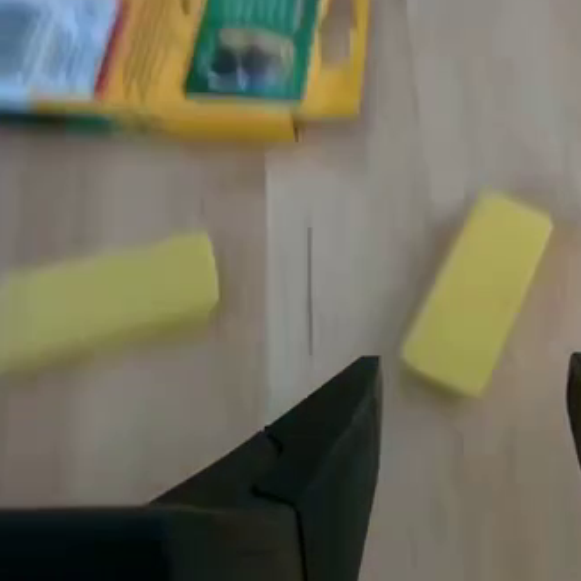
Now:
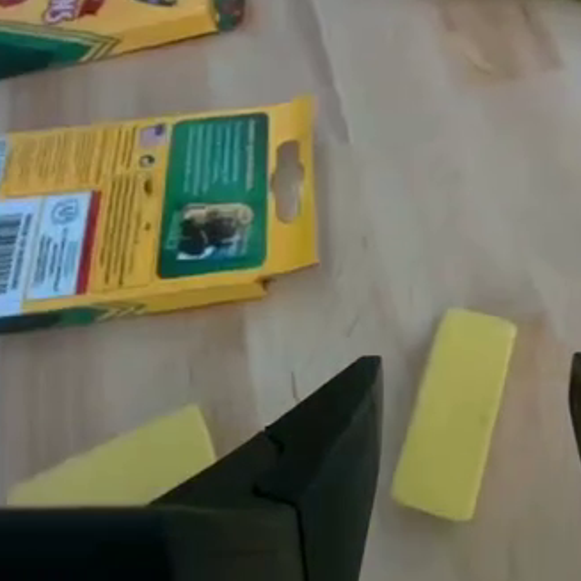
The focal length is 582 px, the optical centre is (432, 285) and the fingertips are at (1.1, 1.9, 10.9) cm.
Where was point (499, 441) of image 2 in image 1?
[519, 328]
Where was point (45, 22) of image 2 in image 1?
out of view
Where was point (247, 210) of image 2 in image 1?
[290, 47]
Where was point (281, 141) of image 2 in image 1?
out of view
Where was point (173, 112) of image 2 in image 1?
out of view
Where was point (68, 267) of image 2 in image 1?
[87, 68]
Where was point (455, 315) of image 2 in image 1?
[490, 201]
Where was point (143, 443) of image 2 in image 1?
[144, 260]
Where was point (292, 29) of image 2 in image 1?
out of view
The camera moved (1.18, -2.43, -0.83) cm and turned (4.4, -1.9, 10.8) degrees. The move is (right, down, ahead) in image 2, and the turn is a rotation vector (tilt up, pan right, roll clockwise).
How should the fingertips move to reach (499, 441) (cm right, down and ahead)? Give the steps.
Same point in image 1: (519, 328)
Lens distortion: small
Without the rotation = (519, 328) rotated by (-4.4, 1.9, -10.8) degrees = (550, 354)
Parallax in y = 354 - 441 = -87 px
Pixels from centre = 354 - 285 = 69 px
Depth = (focal length * move down - pixels from centre * move ahead) / parallax = (582 * (-2.43) - 69 * (-0.83)) / (-87) = (-1414.26 - (-57.27)) / (-87) = -1356.99 / (-87) = 15.6 cm
Right of the camera = (x - centre x) * depth / focal length = (499 - 432) * 15.6 / 582 = 1.8 cm
Down from the camera = (y - centre y) * depth / focal length = (441 - 285) * 15.6 / 582 = 4.2 cm
Offset = (right, down, depth) - fingertips = (1.8, 4.2, 15.6) - (1.1, 1.9, 10.9) = (0.7, 2.3, 4.7) cm
Would the fingertips close on that exact spot? no
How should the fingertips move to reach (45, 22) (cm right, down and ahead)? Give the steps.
Same point in image 1: out of view, so can't triangulate
Depth by eye ≈ 22.8 cm
Right of the camera ≈ -15.4 cm
Down from the camera ≈ -10.5 cm
Offset = (right, down, depth) - fingertips = (-15.4, -10.5, 22.8) - (1.1, 1.9, 10.9) = (-16.5, -12.4, 11.9) cm
Would the fingertips close on that exact spot? no
